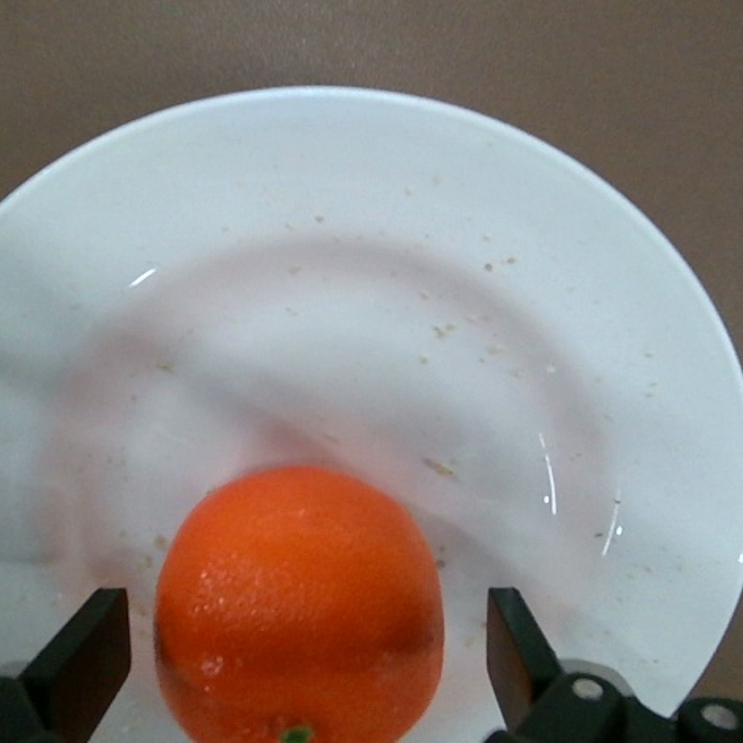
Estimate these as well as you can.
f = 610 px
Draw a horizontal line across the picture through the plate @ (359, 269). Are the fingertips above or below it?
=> The fingertips appear below the plate @ (359, 269) in the picture.
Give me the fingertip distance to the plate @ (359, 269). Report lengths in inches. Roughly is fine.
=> 4 in, roughly.
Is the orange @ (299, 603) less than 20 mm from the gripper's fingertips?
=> no
